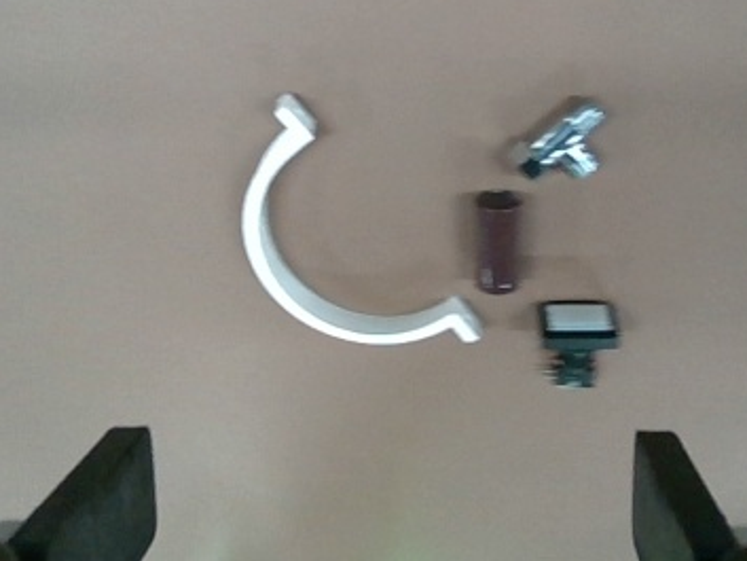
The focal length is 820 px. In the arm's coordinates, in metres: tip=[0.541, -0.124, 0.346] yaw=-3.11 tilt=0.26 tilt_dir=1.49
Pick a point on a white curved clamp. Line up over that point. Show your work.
White curved clamp: pixel (449, 316)
Spot straight below the gripper: (442, 69)
Offset right in the image ≈ 0.001 m
Offset up in the image ≈ -0.164 m
Image right, in the arm's axes = (cos(yaw), sin(yaw)) = (cos(-3.11), sin(-3.11)) = (-1.000, -0.032)
Image up, in the arm's axes = (-sin(yaw), cos(yaw)) = (0.032, -1.000)
Move = offset right × image right + offset up × image up = 0.001 × (-1.000, -0.032) + (-0.164) × (0.032, -1.000) = (-0.006, 0.164) m
Target = tip + move = (0.541, -0.124) + (-0.006, 0.164) = (0.535, 0.040) m
Distance to move = √((-0.006)² + 0.164²) = 0.164 m
Lined up before moving (within 0.02 m)? 0.164 ≥ 0.02, so no
